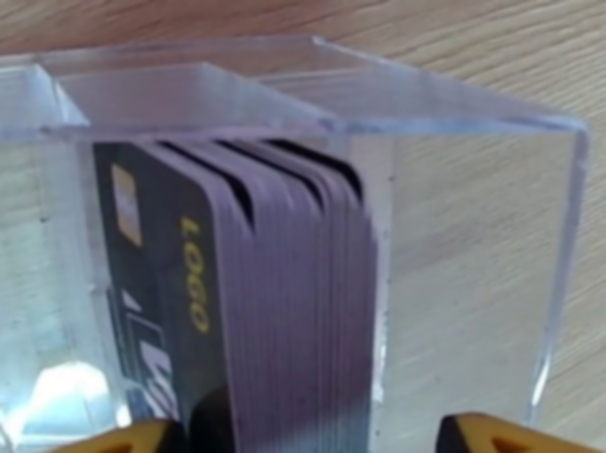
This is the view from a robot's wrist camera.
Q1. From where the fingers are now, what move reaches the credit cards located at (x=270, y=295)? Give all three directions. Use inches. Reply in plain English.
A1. To get to the credit cards located at (x=270, y=295): 0.2in left, 1.4in up and 0.1in back.

